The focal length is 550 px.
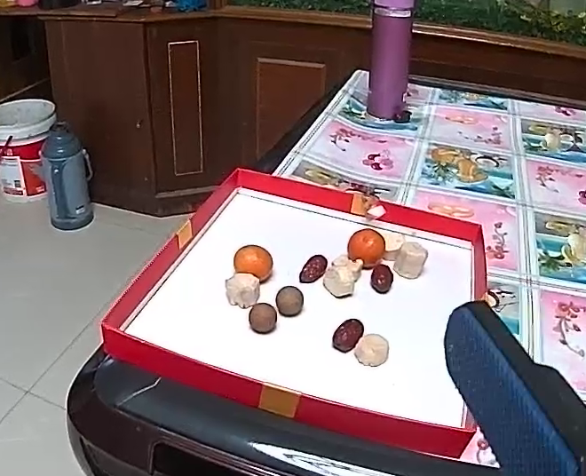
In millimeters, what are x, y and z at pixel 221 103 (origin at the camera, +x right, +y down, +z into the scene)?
(-233, -441, 1746)

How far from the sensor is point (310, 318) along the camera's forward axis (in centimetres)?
41.3

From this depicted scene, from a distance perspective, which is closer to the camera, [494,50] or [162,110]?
[494,50]

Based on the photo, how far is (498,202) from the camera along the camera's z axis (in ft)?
1.951

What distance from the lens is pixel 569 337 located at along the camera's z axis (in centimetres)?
41.2

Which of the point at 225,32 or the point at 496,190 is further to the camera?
the point at 225,32

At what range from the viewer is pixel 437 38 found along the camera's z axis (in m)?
1.433

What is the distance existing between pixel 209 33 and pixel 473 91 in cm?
98.3

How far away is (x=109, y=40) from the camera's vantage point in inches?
60.89

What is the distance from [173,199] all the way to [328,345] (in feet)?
5.113

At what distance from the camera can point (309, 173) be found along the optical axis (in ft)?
2.025

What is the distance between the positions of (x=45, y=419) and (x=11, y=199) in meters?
1.093

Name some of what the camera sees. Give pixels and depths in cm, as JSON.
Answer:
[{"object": "purple bottle", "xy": [390, 47], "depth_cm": 73.9}, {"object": "red tray", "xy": [210, 380], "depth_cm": 33.7}]

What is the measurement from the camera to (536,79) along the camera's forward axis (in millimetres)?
1413

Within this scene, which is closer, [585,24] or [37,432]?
[37,432]

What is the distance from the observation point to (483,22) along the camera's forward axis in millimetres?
1460

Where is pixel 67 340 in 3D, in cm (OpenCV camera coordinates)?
(-57.9, 28.4, 133.0)

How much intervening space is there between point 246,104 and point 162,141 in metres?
0.305
